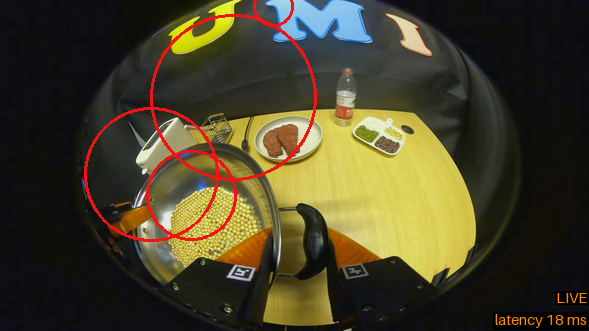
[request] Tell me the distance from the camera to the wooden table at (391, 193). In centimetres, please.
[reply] 29.8 centimetres.
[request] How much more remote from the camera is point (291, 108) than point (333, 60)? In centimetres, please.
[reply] 19.7 centimetres.
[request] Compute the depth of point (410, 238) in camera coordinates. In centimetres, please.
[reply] 21.6 centimetres.
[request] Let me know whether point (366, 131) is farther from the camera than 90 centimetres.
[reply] No.
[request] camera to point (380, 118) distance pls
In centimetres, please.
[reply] 48.6 centimetres.
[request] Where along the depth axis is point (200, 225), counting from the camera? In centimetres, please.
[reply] 17.4 centimetres.
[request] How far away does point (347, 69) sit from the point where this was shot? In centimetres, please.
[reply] 31.5 centimetres.
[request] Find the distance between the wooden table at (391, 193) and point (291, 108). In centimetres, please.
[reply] 50.9 centimetres.
